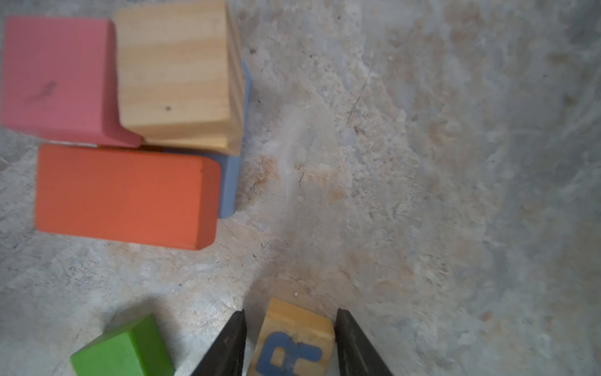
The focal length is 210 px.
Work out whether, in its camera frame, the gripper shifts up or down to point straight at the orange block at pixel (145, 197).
up
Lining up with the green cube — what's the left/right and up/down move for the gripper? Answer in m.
0.068 metres to the left, 0.006 metres down
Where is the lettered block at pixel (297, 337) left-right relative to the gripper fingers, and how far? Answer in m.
0.004 metres to the right
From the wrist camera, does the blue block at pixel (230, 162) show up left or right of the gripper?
left
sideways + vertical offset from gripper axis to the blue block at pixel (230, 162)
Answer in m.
0.023 metres to the left, 0.063 metres up
